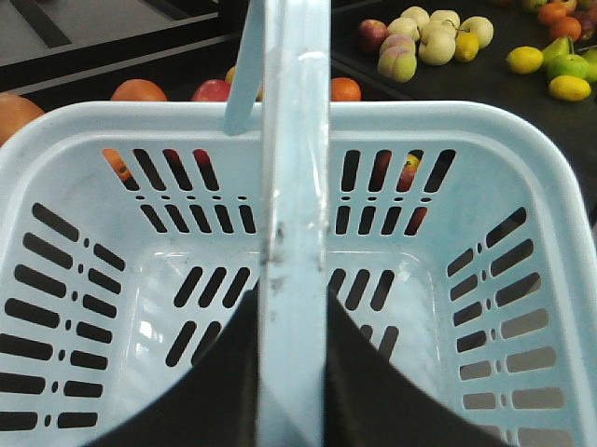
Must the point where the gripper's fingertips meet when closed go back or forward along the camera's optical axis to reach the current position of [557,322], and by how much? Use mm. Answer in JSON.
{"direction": "forward", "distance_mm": 76}

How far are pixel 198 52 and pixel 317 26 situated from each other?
0.887 m

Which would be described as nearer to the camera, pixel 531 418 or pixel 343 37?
pixel 531 418

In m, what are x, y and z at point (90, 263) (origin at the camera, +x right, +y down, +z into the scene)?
(-0.123, 0.035, 0.289)

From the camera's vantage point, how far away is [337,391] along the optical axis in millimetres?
71

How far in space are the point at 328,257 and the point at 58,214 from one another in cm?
18.9

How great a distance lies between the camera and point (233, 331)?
9.2cm

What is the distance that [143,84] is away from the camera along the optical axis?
2.453 feet

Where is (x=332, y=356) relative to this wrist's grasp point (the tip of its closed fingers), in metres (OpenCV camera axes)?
(0.007, -0.004, -0.039)

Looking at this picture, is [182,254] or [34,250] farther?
[182,254]

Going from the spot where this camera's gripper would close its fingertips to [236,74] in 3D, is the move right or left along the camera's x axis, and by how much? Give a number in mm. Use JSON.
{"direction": "left", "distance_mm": 22}

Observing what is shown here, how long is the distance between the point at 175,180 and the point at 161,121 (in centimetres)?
5.3

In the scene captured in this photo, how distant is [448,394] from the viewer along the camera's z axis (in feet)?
0.978

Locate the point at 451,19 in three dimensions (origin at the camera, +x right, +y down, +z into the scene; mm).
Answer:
(358, -417, 1028)

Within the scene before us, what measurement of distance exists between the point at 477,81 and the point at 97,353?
3.378 feet

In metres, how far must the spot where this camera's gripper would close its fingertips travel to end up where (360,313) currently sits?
0.218

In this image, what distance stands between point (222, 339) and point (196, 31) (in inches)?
41.29

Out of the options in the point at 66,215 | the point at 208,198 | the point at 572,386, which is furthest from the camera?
the point at 208,198

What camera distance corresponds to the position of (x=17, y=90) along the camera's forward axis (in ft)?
2.373

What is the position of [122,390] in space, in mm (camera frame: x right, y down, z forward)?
(-109, 121, 306)

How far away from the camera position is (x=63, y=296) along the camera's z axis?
26.1 cm

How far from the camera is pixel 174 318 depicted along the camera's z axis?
32.9 centimetres

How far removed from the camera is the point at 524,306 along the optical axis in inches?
8.80

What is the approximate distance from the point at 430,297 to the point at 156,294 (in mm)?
196

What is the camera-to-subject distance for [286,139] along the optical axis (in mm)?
94

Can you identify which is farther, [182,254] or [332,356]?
[182,254]

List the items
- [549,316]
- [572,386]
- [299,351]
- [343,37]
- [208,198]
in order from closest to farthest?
[299,351] < [572,386] < [549,316] < [208,198] < [343,37]
